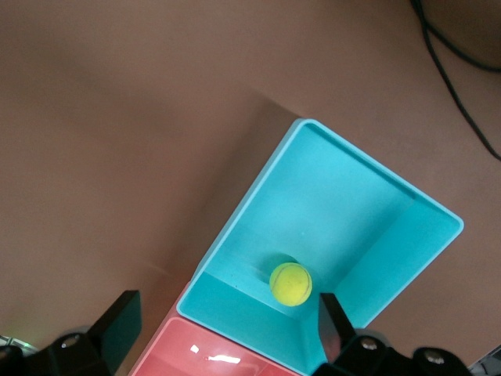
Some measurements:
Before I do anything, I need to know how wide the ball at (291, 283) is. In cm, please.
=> 6.4 centimeters
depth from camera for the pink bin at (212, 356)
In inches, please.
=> 23.0 inches
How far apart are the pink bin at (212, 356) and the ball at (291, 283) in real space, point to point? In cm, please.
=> 26.6 centimeters
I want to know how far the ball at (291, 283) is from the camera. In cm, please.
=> 45.1 centimeters
